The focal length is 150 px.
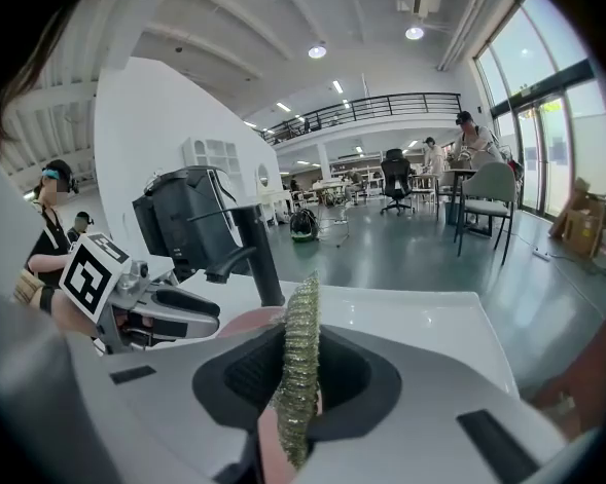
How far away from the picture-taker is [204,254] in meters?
1.033

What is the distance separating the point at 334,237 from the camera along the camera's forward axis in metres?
1.988

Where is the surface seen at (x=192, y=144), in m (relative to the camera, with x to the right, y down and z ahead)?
(-1.585, -1.432, 1.745)

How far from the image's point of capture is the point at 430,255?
3.789 ft

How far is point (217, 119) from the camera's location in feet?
7.378

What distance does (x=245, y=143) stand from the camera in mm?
2910

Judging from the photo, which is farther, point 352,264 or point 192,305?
point 352,264

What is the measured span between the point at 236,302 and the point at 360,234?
187.7 cm

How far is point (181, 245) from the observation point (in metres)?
1.006

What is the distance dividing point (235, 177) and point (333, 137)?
386.9cm

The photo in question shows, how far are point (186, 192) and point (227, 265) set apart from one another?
1.112m

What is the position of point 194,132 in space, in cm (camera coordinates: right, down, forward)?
(-173.7, -180.1, 189.3)

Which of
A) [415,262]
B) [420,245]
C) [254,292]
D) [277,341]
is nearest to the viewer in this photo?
[277,341]

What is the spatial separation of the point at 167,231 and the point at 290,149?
17.326 ft

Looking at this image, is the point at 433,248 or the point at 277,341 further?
the point at 433,248

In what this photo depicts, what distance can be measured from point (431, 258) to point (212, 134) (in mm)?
3567

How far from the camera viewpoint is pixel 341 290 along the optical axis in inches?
10.50

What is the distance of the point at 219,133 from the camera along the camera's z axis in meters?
2.325

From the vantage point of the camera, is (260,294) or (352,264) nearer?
(260,294)

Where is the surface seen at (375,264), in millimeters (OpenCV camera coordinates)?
(609, 189, 1225)

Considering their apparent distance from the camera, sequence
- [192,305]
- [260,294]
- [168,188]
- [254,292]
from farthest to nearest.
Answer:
[168,188], [254,292], [260,294], [192,305]

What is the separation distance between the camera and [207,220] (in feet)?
3.481

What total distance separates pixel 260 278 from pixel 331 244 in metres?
1.615
